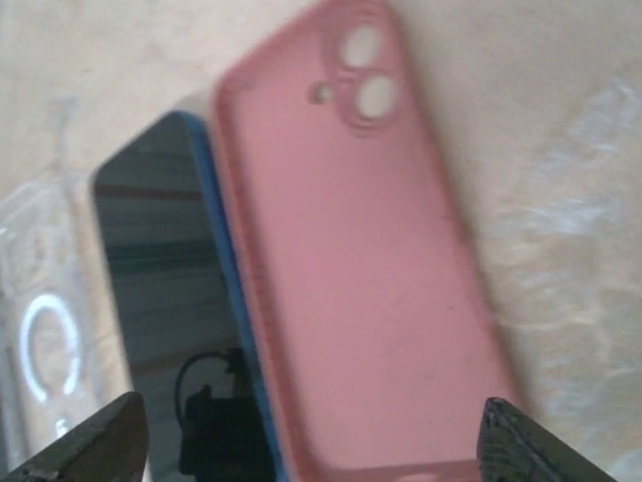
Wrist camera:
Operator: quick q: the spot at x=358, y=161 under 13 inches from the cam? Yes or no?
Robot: Yes.
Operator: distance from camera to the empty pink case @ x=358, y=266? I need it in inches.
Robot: 6.4 inches from the camera.
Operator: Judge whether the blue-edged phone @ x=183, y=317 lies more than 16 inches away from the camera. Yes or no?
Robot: No.
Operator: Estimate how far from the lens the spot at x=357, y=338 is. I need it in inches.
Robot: It's roughly 6.4 inches from the lens.
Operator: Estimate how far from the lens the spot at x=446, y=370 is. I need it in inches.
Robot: Maybe 5.7 inches.
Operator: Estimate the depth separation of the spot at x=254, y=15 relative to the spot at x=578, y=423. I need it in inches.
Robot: 2.6 inches farther.
